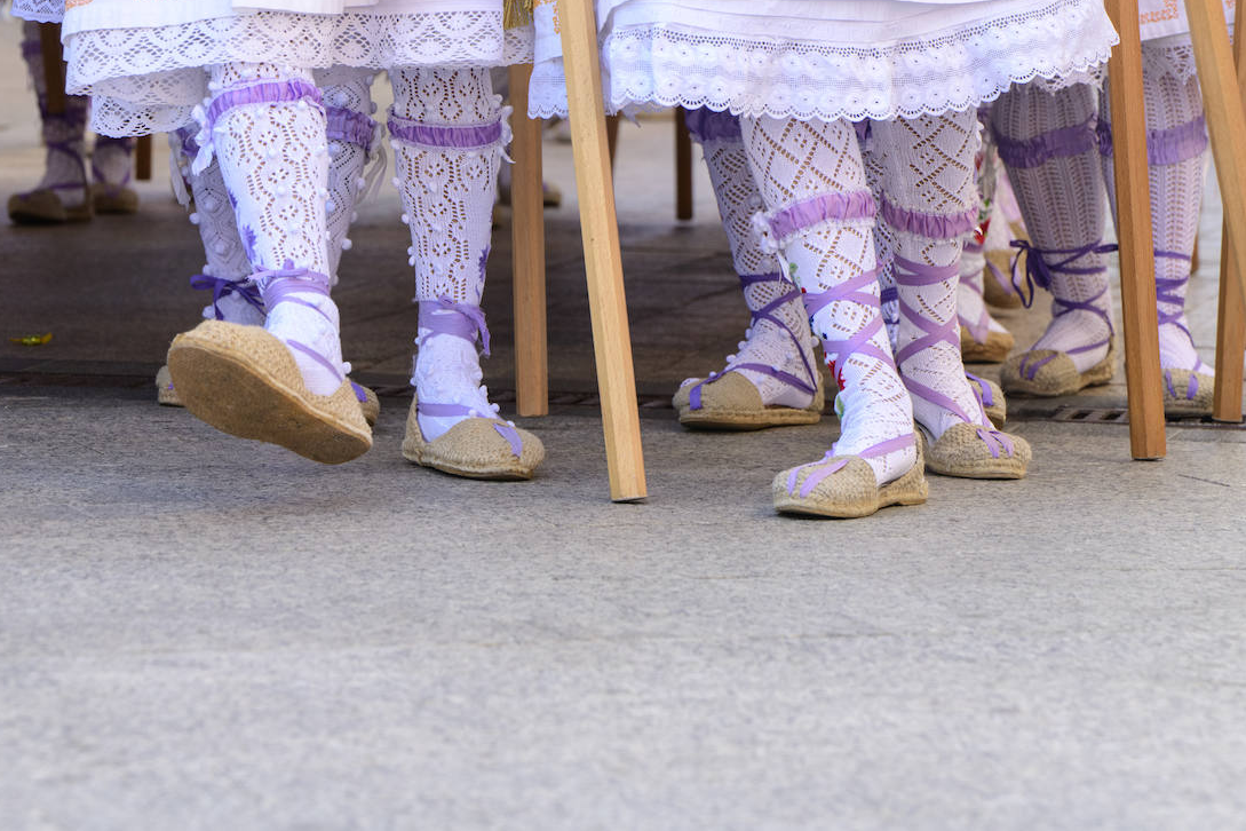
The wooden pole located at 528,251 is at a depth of 3.71 m.
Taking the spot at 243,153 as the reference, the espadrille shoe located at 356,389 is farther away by 0.52 m.
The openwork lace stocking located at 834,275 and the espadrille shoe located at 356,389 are 0.79 m apart.
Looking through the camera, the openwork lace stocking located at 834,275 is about 3.25 m away.
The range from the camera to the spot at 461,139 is 3.45 m.
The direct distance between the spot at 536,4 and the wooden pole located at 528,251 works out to 0.49 m.
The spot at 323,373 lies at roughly 3.16 m from the camera.
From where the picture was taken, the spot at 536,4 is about 3.32 m away.
